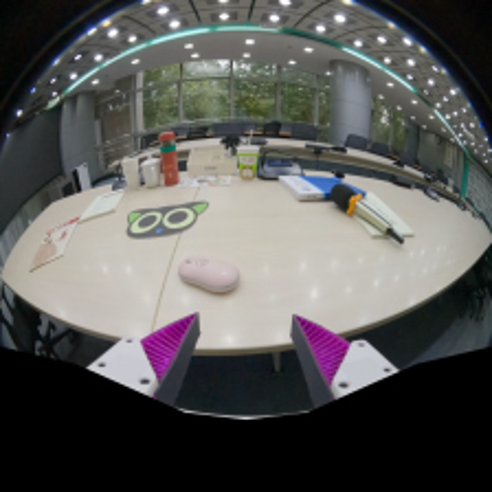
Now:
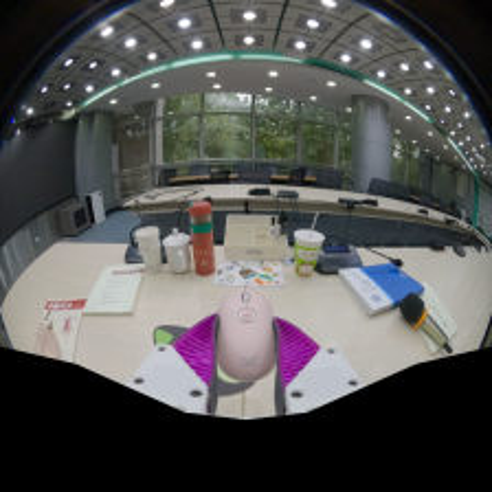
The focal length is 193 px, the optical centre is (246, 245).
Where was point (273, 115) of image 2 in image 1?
[254, 79]
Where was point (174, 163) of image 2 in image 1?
[155, 129]
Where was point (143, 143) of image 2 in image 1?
[124, 115]
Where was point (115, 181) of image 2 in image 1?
[99, 153]
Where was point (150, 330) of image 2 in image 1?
[127, 214]
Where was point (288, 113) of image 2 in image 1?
[270, 76]
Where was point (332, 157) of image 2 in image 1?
[312, 115]
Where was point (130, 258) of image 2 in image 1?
[116, 188]
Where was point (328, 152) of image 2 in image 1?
[311, 113]
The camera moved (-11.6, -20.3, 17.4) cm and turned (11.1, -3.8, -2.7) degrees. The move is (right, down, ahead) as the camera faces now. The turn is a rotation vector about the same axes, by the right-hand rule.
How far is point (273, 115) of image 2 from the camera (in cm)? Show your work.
Same point in image 1: (254, 79)
Lens distortion: too large to triangulate
Estimated depth ≈ 429.4 cm
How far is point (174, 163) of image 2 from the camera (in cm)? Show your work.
Same point in image 1: (155, 129)
Lens distortion: too large to triangulate
Estimated depth ≈ 460.5 cm
